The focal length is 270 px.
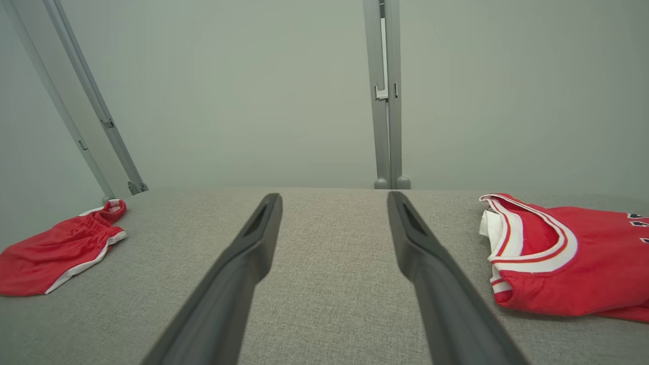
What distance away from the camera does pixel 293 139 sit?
2.387 feet

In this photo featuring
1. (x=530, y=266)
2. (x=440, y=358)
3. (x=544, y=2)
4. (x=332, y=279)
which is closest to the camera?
(x=440, y=358)

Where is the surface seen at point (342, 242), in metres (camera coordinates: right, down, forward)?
(0.023, 0.073, 0.327)

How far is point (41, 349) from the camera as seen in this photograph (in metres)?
0.25

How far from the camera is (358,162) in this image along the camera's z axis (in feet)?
2.36

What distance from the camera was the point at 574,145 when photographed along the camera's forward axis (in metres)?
0.57

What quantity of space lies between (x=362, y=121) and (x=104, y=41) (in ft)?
2.52

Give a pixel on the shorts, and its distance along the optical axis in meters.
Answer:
(49, 254), 0.366 meters

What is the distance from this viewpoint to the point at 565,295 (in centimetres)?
20.8

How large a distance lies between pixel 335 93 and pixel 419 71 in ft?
0.65

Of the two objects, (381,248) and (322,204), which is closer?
(381,248)

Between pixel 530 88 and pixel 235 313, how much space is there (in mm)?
699

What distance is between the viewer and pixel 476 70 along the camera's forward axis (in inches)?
21.75

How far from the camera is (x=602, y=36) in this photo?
0.47 meters

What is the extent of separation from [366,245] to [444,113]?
43.8 centimetres

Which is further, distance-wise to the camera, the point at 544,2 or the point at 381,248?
the point at 544,2

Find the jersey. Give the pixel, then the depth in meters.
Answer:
(586, 266), 0.222 meters

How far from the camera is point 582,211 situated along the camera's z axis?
0.965ft

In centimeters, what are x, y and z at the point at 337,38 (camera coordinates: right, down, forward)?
(2.9, -32.4, 59.0)
